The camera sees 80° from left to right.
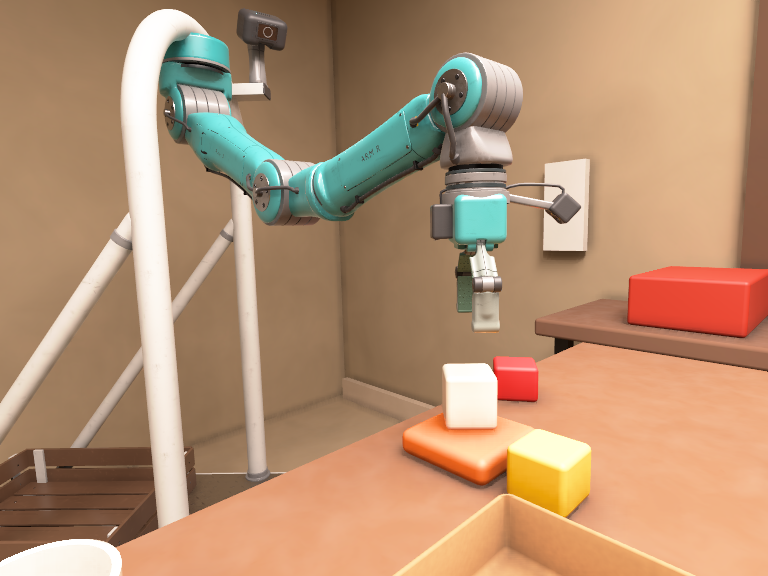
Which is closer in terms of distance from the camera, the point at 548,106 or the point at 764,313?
the point at 764,313

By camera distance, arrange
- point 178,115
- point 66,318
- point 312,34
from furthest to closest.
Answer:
point 312,34, point 178,115, point 66,318

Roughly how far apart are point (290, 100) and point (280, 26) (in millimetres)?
1331

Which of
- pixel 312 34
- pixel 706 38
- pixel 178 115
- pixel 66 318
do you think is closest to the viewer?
pixel 66 318

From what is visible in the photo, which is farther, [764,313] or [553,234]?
[553,234]

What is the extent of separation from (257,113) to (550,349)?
176.6 centimetres

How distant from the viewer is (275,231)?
7.889ft

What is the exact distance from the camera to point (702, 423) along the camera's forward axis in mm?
558

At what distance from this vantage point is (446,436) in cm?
47.8

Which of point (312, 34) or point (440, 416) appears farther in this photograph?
point (312, 34)

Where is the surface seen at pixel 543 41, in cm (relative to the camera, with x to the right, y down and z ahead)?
(59.3, -91.6, 170.5)

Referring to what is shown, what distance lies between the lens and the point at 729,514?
384 mm

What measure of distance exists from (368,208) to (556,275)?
3.648 feet

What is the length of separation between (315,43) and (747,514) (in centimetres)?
268.0

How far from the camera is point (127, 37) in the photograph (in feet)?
6.14

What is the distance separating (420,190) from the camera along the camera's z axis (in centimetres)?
221.3

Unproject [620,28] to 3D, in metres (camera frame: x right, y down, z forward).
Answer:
(0.781, -0.857, 1.516)

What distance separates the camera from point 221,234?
4.347 ft

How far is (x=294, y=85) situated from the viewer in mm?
2419

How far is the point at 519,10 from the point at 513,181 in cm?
64.1

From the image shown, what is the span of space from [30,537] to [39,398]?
2.557ft

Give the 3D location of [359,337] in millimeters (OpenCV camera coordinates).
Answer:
(-142, 287, 2666)

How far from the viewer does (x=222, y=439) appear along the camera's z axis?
7.331ft
